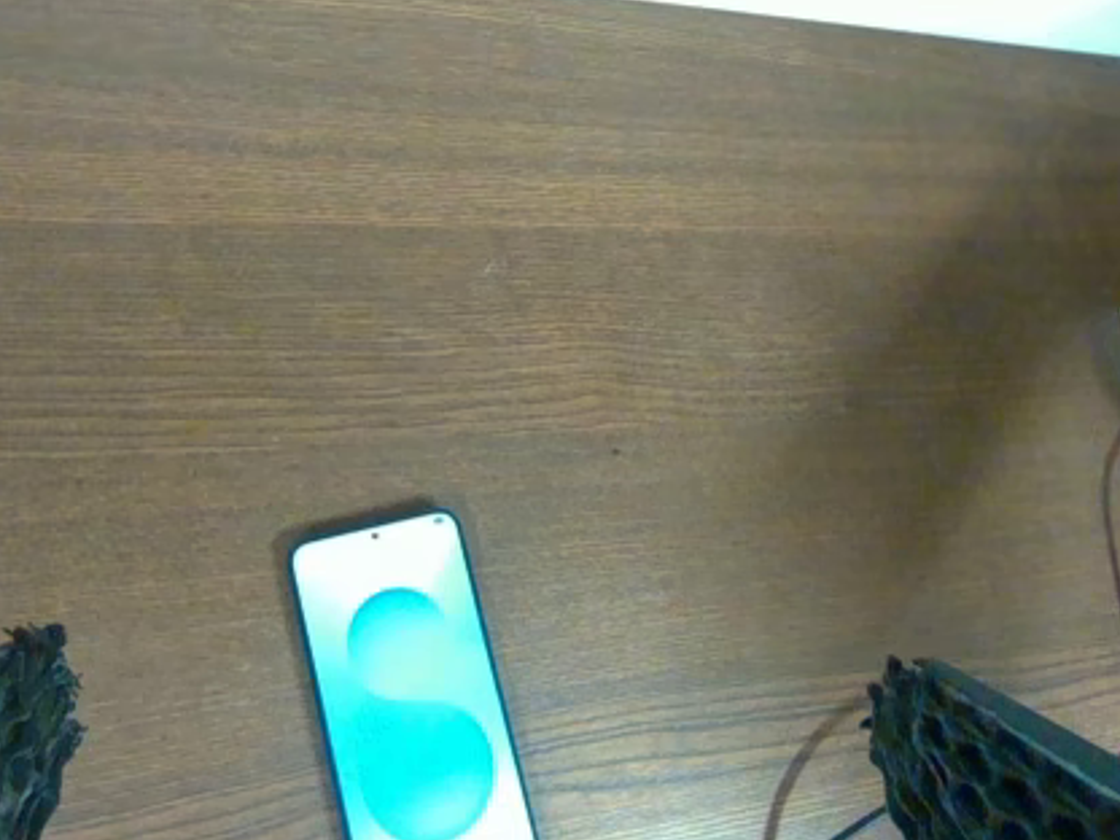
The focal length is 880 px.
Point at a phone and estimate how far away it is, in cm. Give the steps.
Location: (399, 658)
Endpoints: (324, 728), (499, 688)
Size in pixels = √((499 - 324)² + (728 - 688)²) = 180 px
Actual size ≈ 7.5 cm
Distance = focal length · actual size / size in pixels = 880 · 7.5 / 180 = 36.7 cm
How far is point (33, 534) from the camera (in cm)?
34.4
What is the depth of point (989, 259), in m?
0.540
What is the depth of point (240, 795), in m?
0.342
